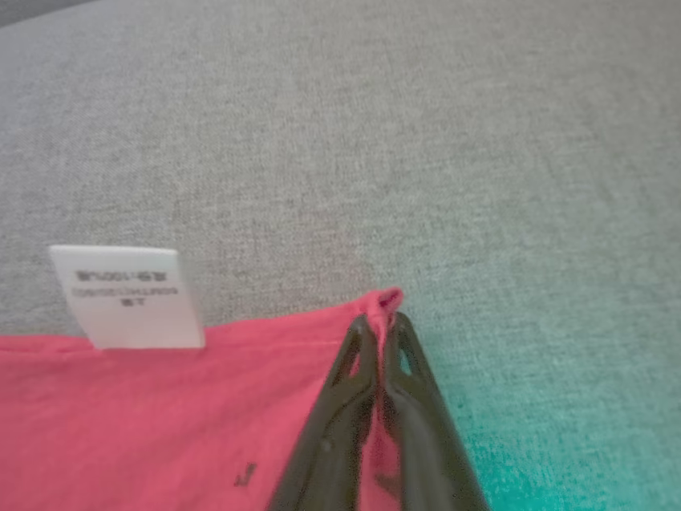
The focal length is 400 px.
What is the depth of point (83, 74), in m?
0.163
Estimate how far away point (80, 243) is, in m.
0.124
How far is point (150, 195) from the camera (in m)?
0.130
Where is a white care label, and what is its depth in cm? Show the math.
Position in the image: (126, 294)
Opposite edges: (65, 296), (192, 296)
Span in the image = 192 − 65 = 127 px
Real span ≈ 3.0 cm
Depth = focal length × real span / span in the image = 400 × 3.0 / 127 = 9.4 cm
